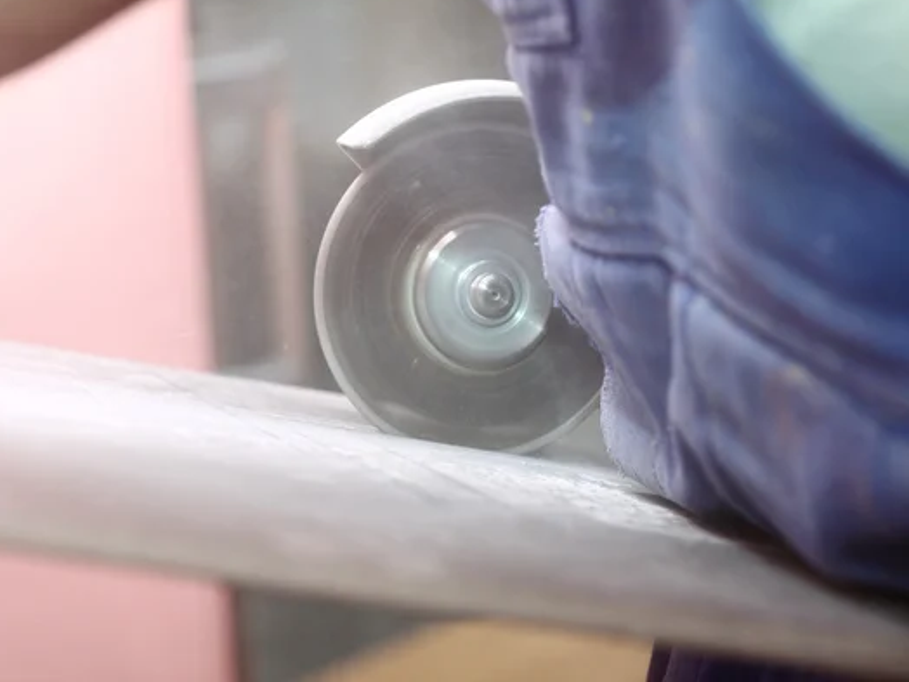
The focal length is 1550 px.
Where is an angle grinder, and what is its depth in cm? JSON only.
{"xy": [450, 278], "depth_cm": 58.1}
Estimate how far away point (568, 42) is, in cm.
35.9
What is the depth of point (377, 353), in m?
0.57
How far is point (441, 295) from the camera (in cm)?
58.4
